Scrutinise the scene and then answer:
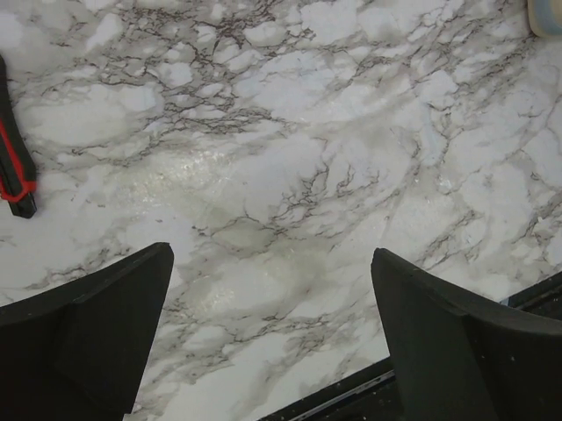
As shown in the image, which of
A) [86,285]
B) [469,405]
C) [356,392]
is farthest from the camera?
[356,392]

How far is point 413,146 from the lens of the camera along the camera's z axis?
365 mm

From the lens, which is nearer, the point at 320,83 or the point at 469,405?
the point at 469,405

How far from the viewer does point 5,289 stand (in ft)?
1.039

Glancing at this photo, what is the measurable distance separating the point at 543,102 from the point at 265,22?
321 mm

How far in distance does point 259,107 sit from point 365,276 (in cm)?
20.9

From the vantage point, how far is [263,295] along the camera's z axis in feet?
1.170

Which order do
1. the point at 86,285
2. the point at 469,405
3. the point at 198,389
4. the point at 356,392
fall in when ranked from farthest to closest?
the point at 356,392 → the point at 198,389 → the point at 86,285 → the point at 469,405

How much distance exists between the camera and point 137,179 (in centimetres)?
32.5

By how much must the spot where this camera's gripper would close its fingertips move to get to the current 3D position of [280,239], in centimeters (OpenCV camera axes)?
(0.3, 0.6, 20.4)

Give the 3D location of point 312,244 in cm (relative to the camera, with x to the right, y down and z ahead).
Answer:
(3.0, 3.1, 35.9)

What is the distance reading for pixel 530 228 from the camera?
399mm

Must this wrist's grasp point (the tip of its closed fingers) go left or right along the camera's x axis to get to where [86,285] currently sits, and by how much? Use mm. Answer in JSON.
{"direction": "left", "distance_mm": 49}

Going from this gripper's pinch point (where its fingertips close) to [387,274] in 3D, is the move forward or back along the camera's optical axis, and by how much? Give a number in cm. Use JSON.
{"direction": "back", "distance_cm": 2.3}

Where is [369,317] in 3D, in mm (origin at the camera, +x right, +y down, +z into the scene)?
(95, 113, 378)

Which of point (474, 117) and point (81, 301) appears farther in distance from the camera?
point (474, 117)

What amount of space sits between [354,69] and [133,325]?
0.321 metres

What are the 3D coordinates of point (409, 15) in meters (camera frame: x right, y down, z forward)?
(0.130, -0.205, 0.350)

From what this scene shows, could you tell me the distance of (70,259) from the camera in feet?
1.059

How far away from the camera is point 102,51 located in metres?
0.308

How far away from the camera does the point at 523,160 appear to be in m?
0.388

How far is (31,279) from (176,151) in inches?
7.14

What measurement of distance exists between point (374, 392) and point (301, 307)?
0.138 metres

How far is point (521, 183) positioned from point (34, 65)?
511mm

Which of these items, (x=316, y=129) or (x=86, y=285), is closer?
(x=86, y=285)

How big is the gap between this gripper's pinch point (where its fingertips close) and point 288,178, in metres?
0.206

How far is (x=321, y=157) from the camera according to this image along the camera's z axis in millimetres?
351
